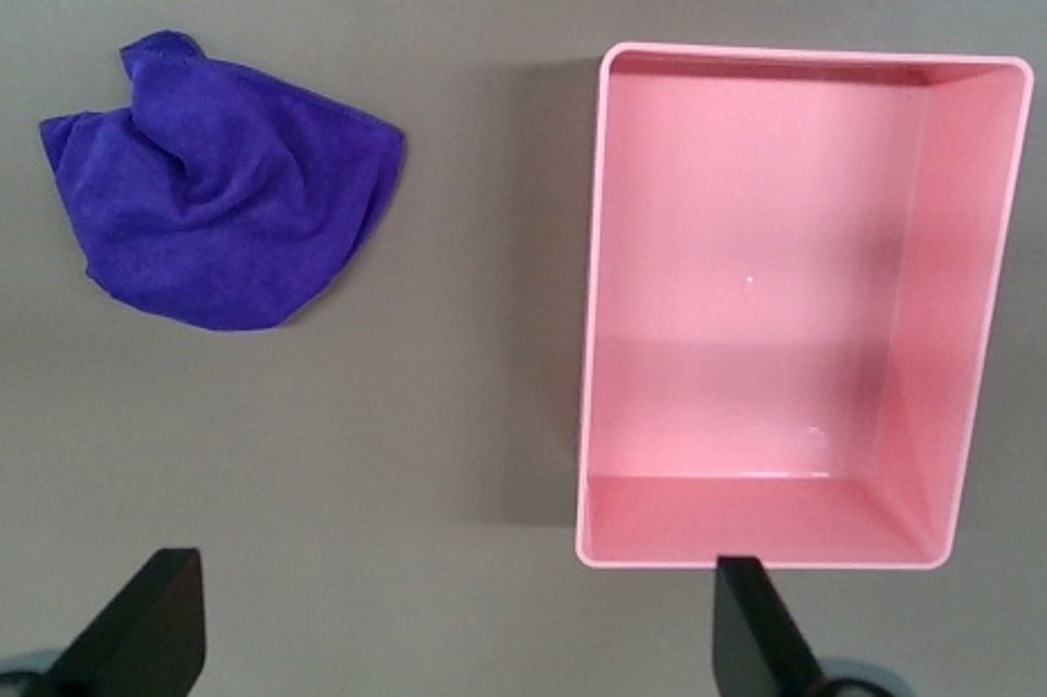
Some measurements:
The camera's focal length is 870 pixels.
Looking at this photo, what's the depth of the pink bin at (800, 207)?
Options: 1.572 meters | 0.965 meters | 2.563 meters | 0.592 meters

0.592 meters

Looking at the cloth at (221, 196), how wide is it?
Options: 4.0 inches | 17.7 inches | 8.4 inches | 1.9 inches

8.4 inches

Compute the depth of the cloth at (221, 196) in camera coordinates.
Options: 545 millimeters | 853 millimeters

545 millimeters

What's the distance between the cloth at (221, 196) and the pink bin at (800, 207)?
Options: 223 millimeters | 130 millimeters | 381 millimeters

381 millimeters

